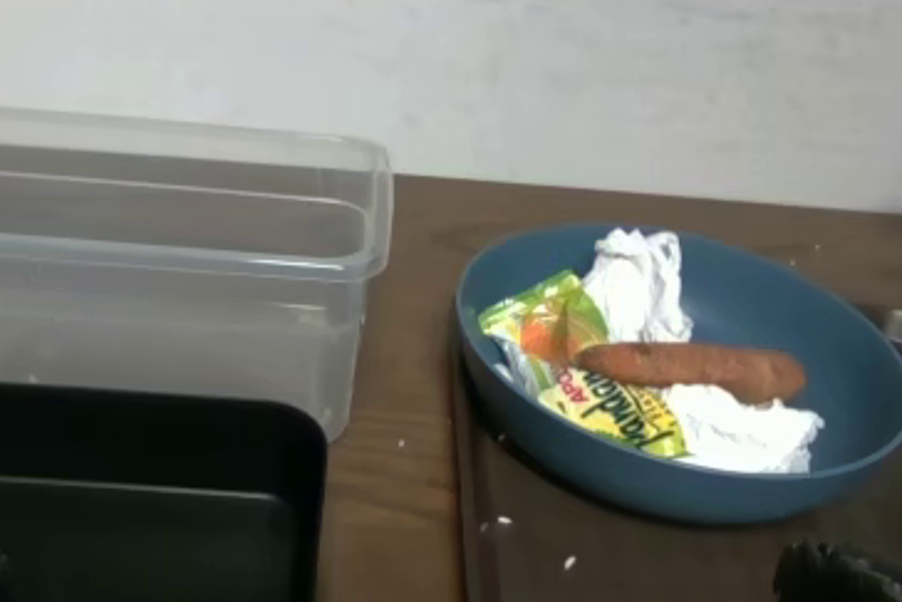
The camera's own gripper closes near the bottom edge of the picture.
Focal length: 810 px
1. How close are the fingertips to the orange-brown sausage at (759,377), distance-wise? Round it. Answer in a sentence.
The gap between the jaw tips and the orange-brown sausage is about 13 in.
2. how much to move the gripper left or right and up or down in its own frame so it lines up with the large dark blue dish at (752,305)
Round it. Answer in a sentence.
To center the large dark blue dish at (752,305) on the tool axis, the gripper moves 7 in to the right and 5 in down.
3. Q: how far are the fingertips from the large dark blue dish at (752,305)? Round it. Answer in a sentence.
The large dark blue dish sits 15 in from the gripper's fingertips.
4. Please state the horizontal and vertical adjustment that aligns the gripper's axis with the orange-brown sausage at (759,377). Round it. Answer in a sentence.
The in-plane displacement from the gripper axis to the orange-brown sausage at (759,377) amounts to 7 in to the right and 5 in down.
